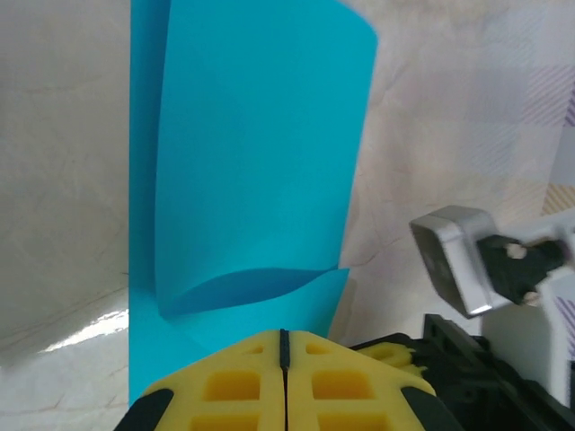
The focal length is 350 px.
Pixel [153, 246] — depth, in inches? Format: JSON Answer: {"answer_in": 4.0}
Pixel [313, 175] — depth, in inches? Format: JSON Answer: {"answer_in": 5.6}
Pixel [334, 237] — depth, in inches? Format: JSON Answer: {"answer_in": 6.4}
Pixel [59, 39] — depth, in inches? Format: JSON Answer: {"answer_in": 3.0}
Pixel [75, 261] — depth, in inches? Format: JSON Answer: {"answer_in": 3.5}
